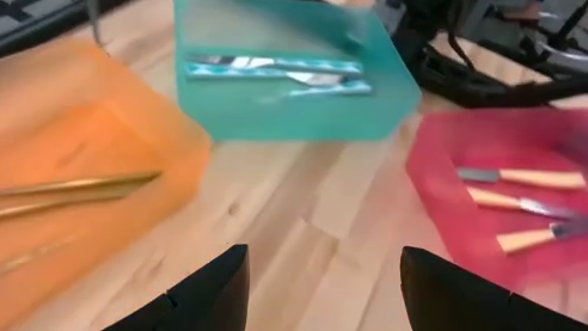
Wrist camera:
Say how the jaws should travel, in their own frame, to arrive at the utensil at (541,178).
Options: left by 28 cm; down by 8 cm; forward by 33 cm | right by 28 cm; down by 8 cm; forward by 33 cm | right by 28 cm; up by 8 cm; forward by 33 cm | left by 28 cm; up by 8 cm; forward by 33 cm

right by 28 cm; down by 8 cm; forward by 33 cm

